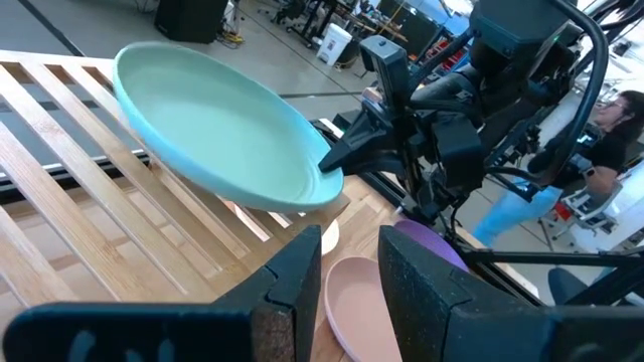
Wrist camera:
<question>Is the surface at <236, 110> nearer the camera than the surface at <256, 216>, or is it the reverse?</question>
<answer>The surface at <256, 216></answer>
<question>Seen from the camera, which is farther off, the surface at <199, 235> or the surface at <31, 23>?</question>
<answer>The surface at <31, 23></answer>
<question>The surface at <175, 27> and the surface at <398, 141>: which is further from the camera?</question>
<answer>The surface at <175, 27></answer>
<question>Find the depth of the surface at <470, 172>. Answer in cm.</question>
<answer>Around 28 cm</answer>
